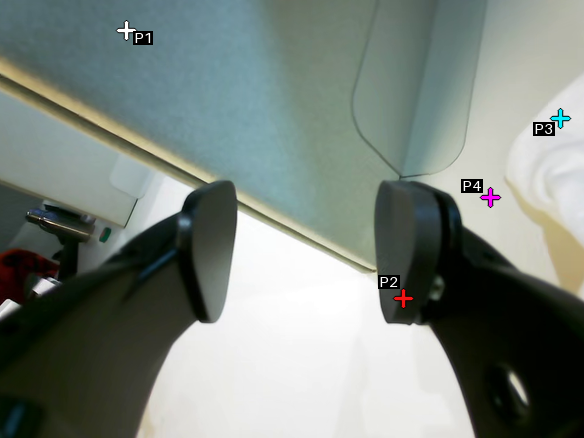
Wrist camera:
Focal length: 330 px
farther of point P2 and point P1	Point P1
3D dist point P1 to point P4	0.286 metres
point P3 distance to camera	0.254 metres
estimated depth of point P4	0.275 metres
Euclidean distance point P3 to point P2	0.277 metres
